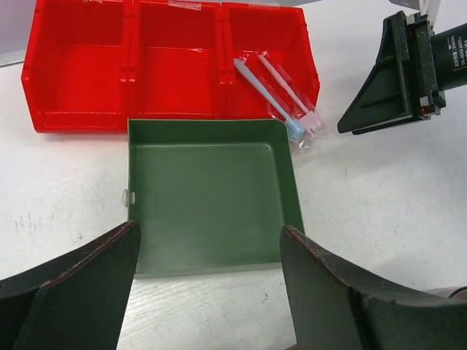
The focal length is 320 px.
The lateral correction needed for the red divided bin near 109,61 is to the left.
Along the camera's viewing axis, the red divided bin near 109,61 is 46.6 centimetres out.
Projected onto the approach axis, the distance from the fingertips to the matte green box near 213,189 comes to 19.1 centimetres.
